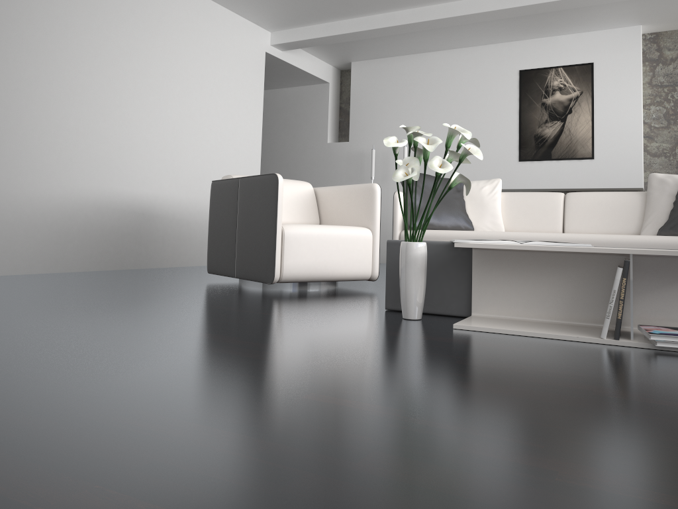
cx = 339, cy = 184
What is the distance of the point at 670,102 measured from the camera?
5.88m

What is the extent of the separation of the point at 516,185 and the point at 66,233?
4402 millimetres

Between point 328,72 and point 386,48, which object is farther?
point 328,72

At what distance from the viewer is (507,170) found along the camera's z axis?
633cm

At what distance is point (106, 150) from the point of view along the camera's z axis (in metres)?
4.45

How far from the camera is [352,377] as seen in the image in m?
1.37

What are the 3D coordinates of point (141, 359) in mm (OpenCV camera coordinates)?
(-505, 447, 1490)

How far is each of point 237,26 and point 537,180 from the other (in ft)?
11.5

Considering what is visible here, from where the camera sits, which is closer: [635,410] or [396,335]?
[635,410]

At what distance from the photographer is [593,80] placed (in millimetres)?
5981

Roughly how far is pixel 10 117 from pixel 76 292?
1545 millimetres

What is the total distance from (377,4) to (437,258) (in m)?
3.61

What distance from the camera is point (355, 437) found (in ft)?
3.18

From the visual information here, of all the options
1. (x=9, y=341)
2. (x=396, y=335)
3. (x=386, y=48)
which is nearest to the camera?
(x=9, y=341)

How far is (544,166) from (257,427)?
5.67 metres

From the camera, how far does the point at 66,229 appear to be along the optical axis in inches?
163

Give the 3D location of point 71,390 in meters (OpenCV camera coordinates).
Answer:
(-0.55, 0.42, 1.19)

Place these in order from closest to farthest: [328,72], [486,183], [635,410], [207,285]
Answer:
[635,410]
[207,285]
[486,183]
[328,72]

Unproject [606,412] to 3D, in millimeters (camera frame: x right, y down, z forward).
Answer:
(531, 452, 1155)

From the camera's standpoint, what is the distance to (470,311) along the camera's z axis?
2.44 m

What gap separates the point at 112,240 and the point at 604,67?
4.96 m

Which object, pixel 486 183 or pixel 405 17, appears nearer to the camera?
pixel 486 183

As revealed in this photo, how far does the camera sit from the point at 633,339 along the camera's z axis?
1945mm
